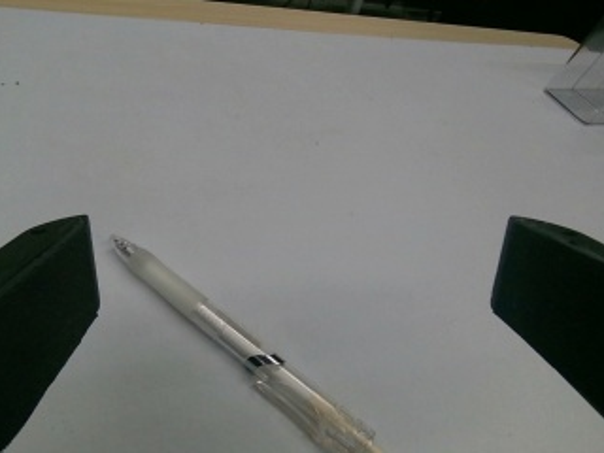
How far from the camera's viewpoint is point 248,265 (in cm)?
20.5

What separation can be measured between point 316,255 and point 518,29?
1360 millimetres

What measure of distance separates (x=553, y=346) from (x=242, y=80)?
282 mm

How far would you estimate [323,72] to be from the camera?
0.351 metres

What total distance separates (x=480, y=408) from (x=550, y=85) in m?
0.376

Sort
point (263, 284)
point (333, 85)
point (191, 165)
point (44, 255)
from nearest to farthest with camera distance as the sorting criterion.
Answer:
point (44, 255) < point (263, 284) < point (191, 165) < point (333, 85)

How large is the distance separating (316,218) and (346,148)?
75 mm

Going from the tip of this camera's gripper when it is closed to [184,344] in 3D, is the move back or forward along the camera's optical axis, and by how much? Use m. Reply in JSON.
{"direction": "forward", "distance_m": 0.056}

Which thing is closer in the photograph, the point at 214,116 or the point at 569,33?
the point at 214,116

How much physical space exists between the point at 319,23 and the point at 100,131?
0.311m

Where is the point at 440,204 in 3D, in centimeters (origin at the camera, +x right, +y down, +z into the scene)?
(9.0, -1.4, 27.7)

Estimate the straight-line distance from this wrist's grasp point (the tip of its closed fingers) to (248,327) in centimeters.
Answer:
8.2

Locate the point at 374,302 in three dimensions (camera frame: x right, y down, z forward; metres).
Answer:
(0.036, 0.039, 0.212)

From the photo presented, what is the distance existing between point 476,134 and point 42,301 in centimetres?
35.0

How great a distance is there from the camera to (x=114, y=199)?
208 millimetres

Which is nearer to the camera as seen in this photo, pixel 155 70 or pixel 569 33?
pixel 155 70

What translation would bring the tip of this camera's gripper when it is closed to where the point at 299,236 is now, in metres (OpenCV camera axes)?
(-0.002, -0.002, 0.112)

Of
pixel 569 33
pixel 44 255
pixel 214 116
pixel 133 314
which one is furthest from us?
pixel 569 33

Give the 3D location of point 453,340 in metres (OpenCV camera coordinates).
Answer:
(0.075, 0.057, 0.210)

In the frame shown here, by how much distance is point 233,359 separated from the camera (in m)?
0.172

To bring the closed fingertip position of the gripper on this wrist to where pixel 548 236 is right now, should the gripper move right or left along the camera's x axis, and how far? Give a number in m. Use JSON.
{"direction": "right", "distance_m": 0.049}

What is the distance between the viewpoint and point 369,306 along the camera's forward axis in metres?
0.209

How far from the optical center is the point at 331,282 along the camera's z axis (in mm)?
212

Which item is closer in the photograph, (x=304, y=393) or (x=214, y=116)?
(x=304, y=393)

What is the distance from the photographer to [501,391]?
0.199 metres

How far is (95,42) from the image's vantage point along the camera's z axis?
0.295 m

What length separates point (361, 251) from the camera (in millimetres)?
231
